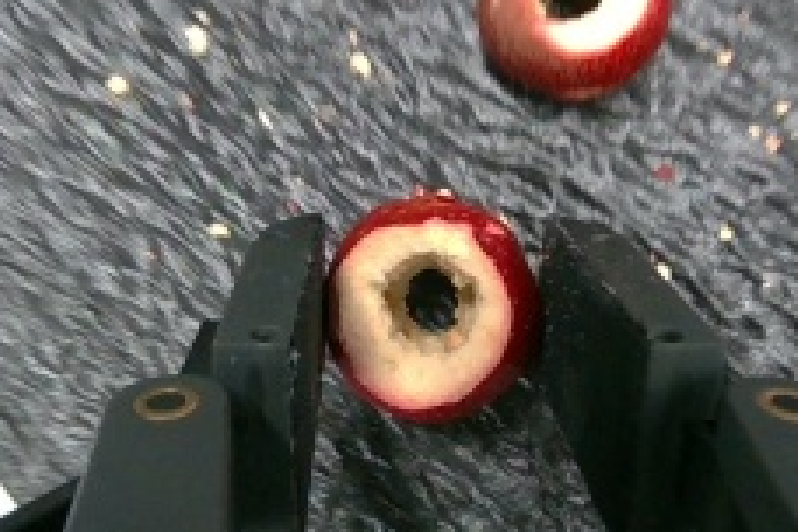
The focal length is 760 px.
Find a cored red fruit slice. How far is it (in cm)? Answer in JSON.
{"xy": [435, 302], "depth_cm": 10.6}
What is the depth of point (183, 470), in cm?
5.9
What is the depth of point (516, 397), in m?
0.121
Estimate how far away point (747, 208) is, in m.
0.116
